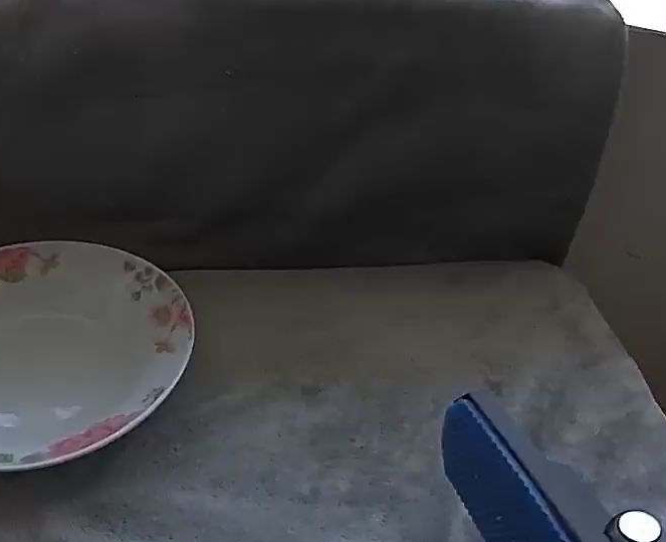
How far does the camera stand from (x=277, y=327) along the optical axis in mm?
367

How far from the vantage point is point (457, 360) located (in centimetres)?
35.6

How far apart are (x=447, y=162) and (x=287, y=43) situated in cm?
12.9

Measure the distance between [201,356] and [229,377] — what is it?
0.023 m

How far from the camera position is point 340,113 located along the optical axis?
36.4cm

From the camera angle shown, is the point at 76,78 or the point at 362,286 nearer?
the point at 76,78

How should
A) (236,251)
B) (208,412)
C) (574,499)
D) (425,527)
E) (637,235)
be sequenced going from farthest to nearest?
(637,235)
(236,251)
(208,412)
(425,527)
(574,499)

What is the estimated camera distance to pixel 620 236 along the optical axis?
1.575 feet

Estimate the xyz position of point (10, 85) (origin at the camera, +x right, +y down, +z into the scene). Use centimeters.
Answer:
(-18.2, -10.6, 30.7)

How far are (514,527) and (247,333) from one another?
0.922 ft

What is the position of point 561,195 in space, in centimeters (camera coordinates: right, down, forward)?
(16.4, -4.9, 41.6)

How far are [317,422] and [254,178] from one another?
15.9 centimetres

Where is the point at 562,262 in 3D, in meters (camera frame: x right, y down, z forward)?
(0.180, -0.003, 0.459)

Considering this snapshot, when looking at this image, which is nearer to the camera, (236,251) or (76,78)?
(76,78)

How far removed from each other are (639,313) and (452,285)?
239 mm

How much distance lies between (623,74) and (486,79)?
0.103 metres

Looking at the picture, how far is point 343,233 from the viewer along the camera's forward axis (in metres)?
0.415

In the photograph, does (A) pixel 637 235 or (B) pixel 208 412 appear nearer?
(B) pixel 208 412

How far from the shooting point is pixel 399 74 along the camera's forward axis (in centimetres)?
35.6

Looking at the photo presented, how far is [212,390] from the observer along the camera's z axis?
12.48 inches

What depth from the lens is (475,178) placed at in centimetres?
40.3

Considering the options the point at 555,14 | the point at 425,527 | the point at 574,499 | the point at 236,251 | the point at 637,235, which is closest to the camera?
the point at 574,499

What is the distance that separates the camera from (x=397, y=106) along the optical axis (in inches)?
14.46
